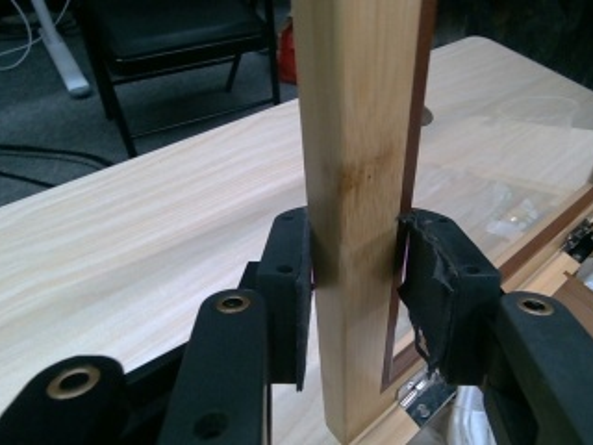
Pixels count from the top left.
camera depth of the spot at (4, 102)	144 cm
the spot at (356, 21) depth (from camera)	7 cm
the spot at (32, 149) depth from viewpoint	129 cm
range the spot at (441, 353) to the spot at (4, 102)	175 cm
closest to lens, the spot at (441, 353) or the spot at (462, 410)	The spot at (441, 353)
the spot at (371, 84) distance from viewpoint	7 cm
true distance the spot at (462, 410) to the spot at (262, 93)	149 cm
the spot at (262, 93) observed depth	152 cm
